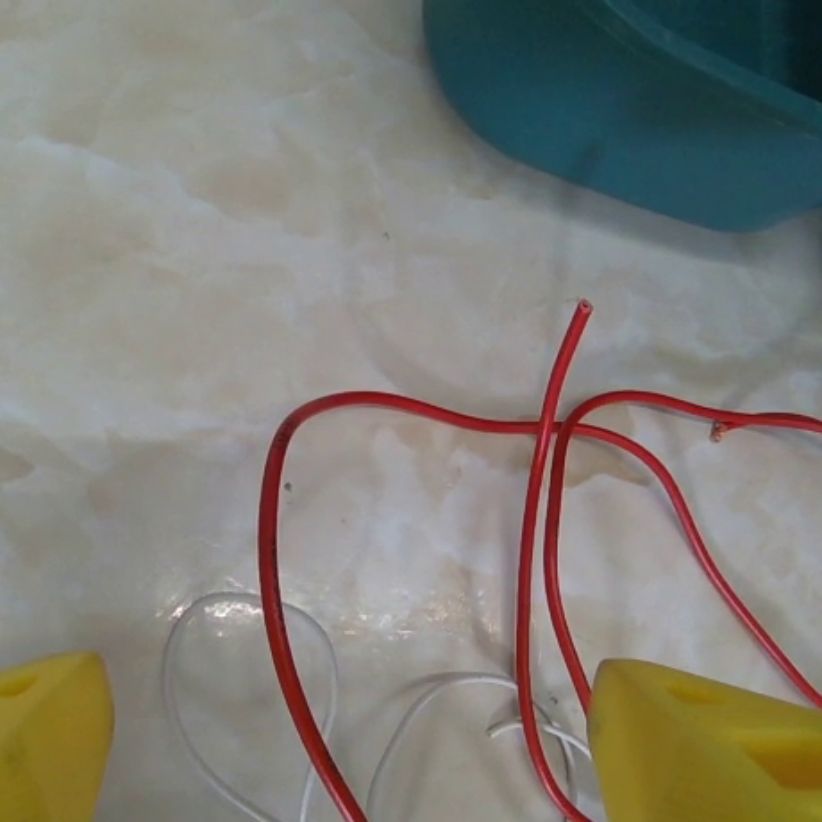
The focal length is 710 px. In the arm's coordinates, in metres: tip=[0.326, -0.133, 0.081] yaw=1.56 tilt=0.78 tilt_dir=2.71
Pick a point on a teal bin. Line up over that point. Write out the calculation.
Teal bin: at (721, 115)
Going straight down, the gripper lands at: (235, 657)
Offset right in the image: about 0.093 m
Offset up in the image: about 0.121 m
Image right, in the arm's axes = (cos(yaw), sin(yaw)) = (cos(1.56), sin(1.56)) = (0.011, 1.000)
Image up, in the arm's axes = (-sin(yaw), cos(yaw)) = (-1.000, 0.011)
Move = offset right * image right + offset up * image up = 0.093 * (0.011, 1.000) + 0.121 * (-1.000, 0.011) = (-0.120, 0.094) m
Goal = tip + move = (0.326, -0.133) + (-0.120, 0.094) = (0.206, -0.039) m
Distance to move = sqrt((-0.120)^2 + 0.094^2) = 0.152 m
Lined up before moving (within 0.02 m)? 0.152 >= 0.02, so no
